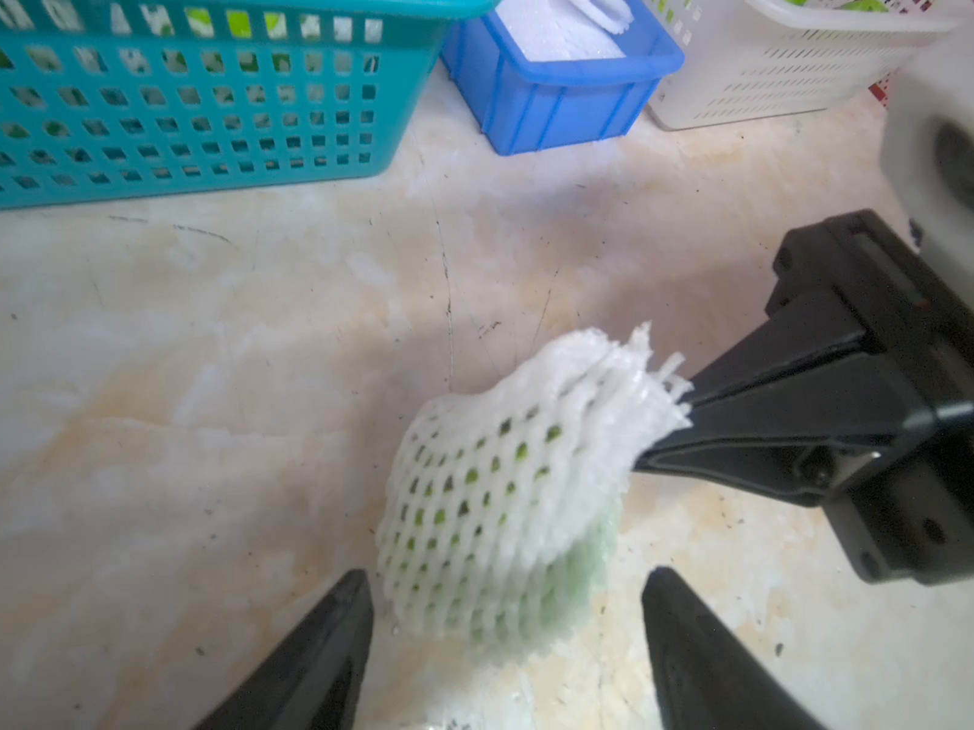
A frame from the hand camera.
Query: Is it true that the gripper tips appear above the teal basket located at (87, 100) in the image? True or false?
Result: false
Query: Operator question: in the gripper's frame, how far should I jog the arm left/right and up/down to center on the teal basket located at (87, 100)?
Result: left: 13.6 centimeters / up: 9.9 centimeters
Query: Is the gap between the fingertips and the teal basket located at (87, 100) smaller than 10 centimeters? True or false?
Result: false
